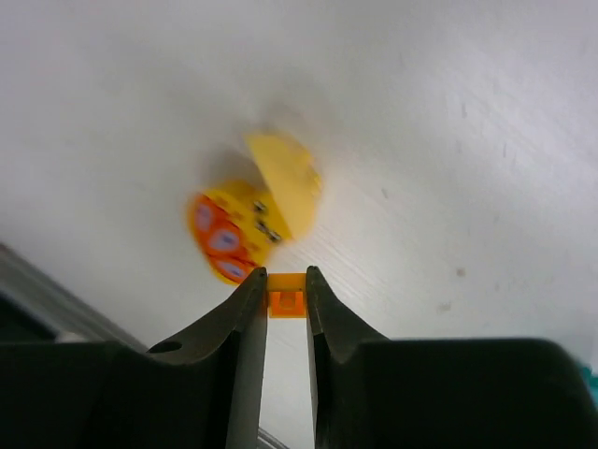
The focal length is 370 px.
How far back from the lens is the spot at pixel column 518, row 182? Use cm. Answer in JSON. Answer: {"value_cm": 21.3}
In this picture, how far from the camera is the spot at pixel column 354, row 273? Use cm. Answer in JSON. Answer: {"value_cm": 24.9}
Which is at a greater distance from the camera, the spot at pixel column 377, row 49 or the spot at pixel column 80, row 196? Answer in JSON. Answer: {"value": "spot at pixel column 80, row 196"}
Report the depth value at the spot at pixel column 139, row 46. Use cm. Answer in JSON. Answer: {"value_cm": 22.2}
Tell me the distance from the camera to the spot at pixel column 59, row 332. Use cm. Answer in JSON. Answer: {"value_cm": 30.9}
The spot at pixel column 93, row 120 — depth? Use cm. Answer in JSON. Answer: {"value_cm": 24.3}
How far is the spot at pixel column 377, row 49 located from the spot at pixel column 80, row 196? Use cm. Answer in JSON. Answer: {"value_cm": 22.4}
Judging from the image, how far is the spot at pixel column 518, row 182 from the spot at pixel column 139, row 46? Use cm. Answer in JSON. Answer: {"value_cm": 24.0}
